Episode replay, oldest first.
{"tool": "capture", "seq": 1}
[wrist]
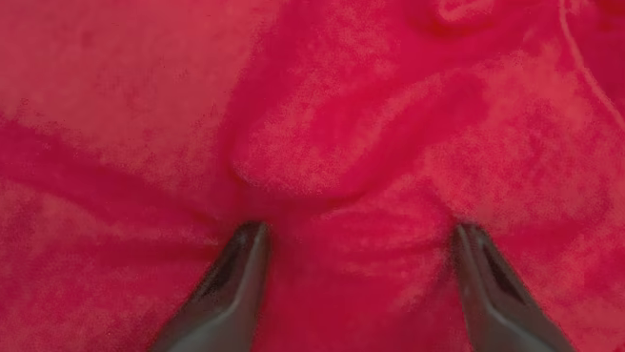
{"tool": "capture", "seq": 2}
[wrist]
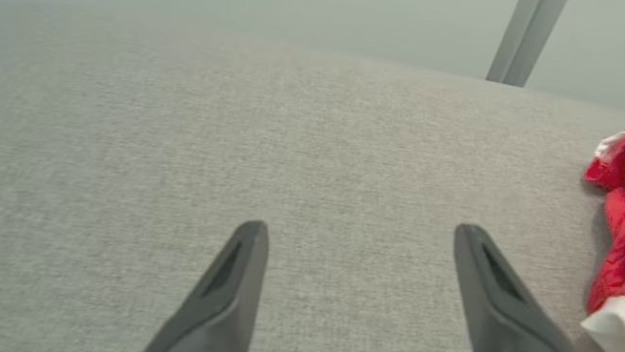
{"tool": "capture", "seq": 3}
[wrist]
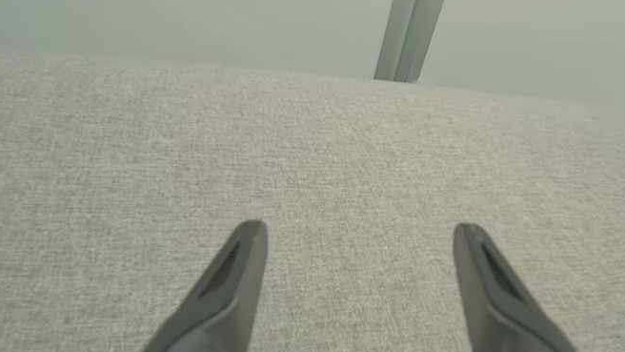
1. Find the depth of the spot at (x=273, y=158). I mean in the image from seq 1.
~9.3 cm
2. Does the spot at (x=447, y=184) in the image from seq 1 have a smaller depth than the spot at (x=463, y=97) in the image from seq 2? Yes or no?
yes
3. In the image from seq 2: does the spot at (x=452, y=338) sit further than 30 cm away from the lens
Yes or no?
no
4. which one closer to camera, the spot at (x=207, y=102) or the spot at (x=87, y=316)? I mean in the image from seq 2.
the spot at (x=87, y=316)
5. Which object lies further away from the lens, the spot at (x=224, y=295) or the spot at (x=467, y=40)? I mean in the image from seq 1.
the spot at (x=467, y=40)
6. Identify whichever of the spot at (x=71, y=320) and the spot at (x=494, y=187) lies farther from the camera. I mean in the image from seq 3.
the spot at (x=494, y=187)
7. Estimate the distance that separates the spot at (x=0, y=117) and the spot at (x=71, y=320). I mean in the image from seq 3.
~12.7 cm
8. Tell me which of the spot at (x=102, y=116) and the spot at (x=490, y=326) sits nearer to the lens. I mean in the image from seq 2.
the spot at (x=490, y=326)
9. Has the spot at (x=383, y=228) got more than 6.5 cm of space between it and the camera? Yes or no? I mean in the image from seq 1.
yes
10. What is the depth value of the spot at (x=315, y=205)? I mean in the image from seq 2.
~24.7 cm
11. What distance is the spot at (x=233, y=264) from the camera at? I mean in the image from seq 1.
~9.1 cm
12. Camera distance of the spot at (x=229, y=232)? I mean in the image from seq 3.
~17.6 cm
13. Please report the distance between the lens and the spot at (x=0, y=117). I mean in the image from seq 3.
~21.7 cm
